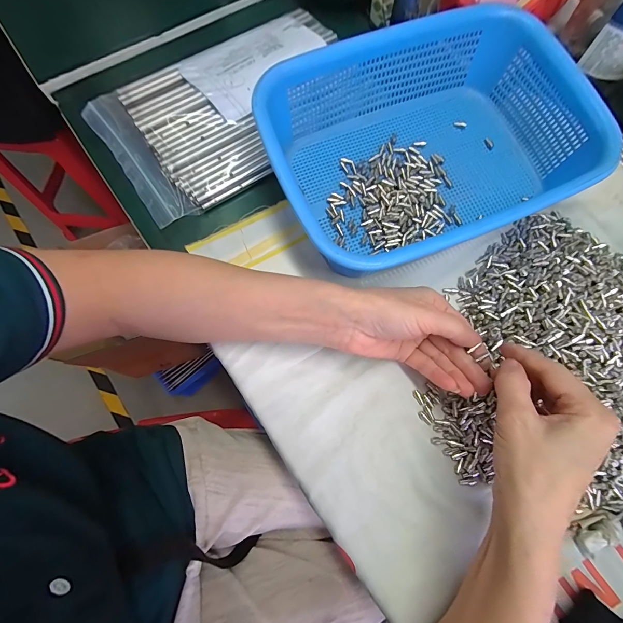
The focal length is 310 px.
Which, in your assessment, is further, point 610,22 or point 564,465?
point 610,22

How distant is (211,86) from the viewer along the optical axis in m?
0.360

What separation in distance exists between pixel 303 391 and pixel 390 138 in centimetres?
28.3

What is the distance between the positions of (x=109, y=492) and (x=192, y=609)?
0.594ft

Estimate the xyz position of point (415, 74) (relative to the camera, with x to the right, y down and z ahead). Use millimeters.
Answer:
(110, -243, 333)

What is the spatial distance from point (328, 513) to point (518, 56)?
1.503ft

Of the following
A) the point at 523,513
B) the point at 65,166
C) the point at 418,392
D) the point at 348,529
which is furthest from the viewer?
the point at 65,166

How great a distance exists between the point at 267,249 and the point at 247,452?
0.910 feet

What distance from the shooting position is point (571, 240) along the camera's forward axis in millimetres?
289

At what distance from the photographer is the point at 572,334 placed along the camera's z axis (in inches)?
9.71

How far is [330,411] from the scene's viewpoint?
0.259 meters

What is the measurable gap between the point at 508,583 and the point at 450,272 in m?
0.239

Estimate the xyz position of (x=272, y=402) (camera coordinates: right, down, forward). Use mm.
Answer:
(-33, 81, 267)

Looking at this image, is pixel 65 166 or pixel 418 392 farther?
pixel 65 166

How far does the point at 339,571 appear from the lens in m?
0.373

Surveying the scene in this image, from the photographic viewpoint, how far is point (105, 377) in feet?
3.437

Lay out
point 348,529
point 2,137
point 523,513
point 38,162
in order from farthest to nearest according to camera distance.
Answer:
point 38,162, point 2,137, point 348,529, point 523,513

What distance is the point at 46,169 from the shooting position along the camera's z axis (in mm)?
1109

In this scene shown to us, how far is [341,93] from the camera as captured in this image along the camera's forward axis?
321 mm

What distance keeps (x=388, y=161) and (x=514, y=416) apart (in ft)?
0.895

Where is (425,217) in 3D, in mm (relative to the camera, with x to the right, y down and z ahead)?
(116, -92, 312)

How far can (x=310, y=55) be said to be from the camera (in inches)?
11.22

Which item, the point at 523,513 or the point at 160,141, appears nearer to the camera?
the point at 523,513
